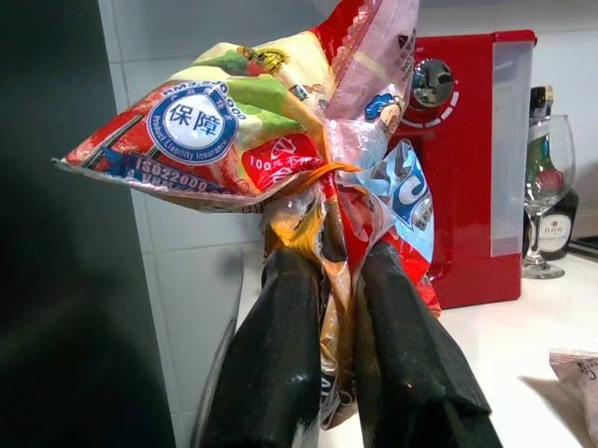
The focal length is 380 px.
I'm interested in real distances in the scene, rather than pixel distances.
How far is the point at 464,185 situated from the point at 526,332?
0.486 ft

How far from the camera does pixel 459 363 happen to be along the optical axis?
61mm

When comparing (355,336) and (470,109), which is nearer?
(355,336)

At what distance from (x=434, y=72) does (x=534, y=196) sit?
0.254 meters

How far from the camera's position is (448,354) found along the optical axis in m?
0.061

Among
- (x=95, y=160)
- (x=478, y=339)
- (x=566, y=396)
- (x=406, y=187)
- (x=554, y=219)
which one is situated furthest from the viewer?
(x=554, y=219)

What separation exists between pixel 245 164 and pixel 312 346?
47 millimetres

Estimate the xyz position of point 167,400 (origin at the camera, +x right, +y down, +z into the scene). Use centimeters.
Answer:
(-22.2, 29.0, 62.4)

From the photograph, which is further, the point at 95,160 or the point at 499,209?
the point at 499,209

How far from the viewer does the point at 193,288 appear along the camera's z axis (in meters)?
0.593

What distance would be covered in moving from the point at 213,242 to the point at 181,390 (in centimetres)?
26.8

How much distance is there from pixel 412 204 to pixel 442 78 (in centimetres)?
27.9

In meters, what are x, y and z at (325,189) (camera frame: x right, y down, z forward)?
(0.006, -0.009, 0.096)

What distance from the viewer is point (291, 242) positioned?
90 mm

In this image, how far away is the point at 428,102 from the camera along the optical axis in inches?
13.70

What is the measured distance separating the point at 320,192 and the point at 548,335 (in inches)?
13.28

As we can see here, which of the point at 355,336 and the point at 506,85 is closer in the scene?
the point at 355,336

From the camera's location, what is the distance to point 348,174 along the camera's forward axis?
0.101m

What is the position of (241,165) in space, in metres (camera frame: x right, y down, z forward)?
(-0.014, -0.014, 0.089)

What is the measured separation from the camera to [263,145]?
0.094 meters

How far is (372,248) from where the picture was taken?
0.091 meters

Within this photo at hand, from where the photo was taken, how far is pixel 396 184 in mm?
111

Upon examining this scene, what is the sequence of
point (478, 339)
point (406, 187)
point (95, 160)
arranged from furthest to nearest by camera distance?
point (478, 339)
point (406, 187)
point (95, 160)
